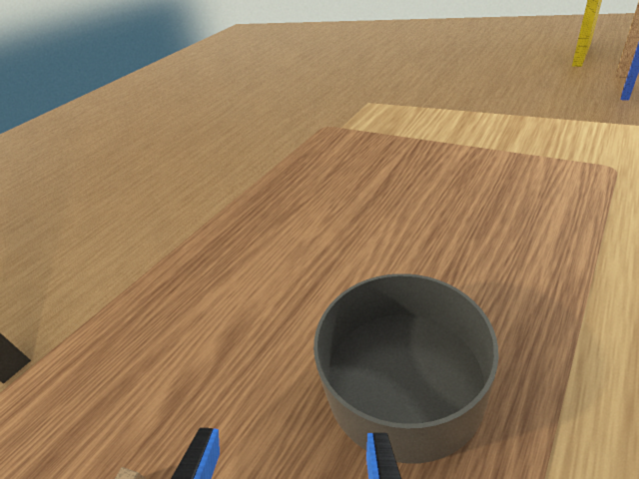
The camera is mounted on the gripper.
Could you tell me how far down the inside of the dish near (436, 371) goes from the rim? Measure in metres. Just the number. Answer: 0.048
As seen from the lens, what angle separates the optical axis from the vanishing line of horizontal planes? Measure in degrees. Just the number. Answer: 40
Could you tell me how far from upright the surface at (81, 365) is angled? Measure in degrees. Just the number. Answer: 90
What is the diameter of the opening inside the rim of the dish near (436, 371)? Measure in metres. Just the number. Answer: 0.117
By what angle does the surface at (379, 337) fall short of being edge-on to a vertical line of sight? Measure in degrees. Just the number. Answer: 90
